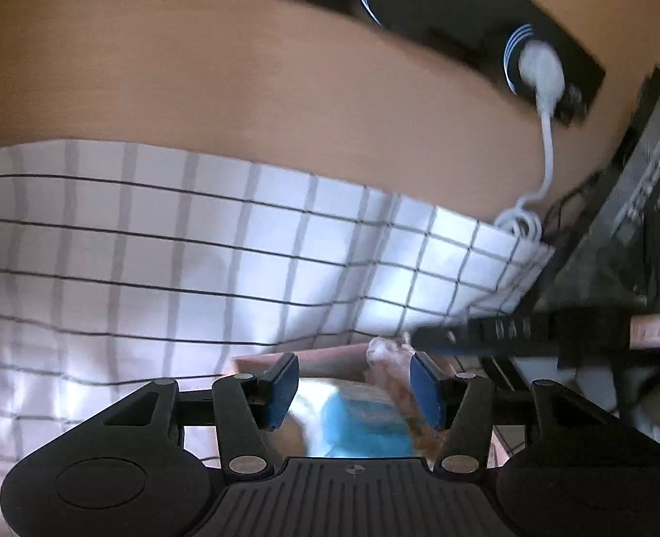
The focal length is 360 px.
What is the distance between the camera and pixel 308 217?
0.289 meters

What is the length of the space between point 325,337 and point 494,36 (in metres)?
0.309

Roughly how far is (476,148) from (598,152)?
21.1 cm

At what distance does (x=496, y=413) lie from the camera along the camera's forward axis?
0.267ft

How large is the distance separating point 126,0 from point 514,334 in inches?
12.26

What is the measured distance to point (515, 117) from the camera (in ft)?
0.961

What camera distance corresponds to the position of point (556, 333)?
0.158 metres

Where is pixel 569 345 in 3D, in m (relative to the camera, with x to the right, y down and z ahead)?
(0.121, 0.039, 0.150)

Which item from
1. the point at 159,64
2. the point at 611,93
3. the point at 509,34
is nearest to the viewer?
the point at 159,64

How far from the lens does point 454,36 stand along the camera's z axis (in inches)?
8.49

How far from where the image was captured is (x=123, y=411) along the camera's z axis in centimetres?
7.5

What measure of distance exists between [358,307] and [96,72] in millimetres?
311

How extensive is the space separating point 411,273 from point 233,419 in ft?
1.004

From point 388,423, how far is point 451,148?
23.7 cm

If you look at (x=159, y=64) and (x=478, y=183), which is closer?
(x=159, y=64)

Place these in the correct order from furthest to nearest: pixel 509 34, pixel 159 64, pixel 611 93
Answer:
pixel 611 93, pixel 509 34, pixel 159 64

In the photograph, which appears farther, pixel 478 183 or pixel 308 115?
pixel 478 183

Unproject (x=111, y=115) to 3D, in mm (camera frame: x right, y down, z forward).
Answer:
(-154, -106, 200)

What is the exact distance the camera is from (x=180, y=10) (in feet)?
0.564

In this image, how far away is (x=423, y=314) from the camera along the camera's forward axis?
14.57 inches

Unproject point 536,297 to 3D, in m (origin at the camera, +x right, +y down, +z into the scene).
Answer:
(0.235, 0.033, 0.361)

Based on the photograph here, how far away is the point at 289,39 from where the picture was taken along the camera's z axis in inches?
8.15

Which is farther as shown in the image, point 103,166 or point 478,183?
point 478,183
